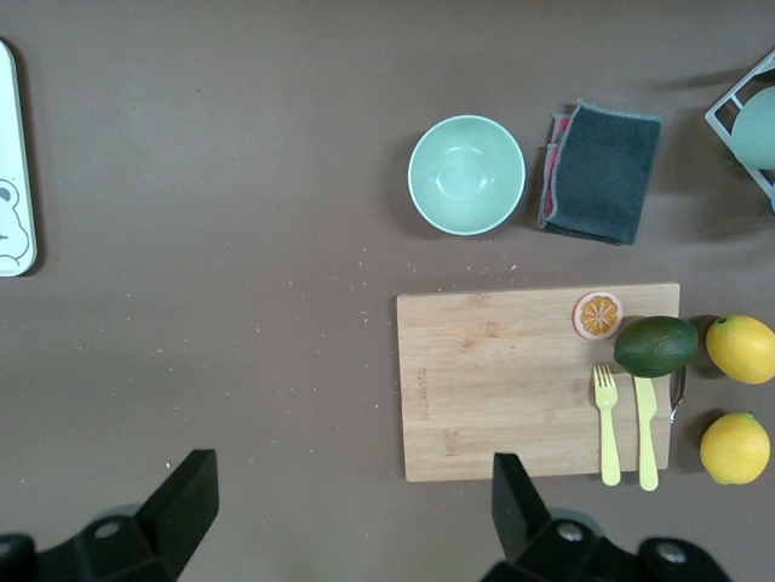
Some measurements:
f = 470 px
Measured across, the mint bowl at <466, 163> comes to 12.0 centimetres.
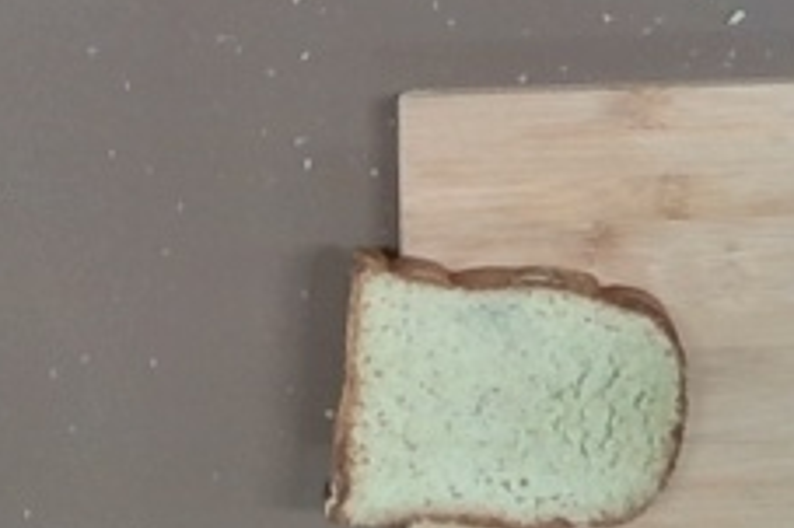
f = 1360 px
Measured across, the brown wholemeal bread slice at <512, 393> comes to 13.8 centimetres.
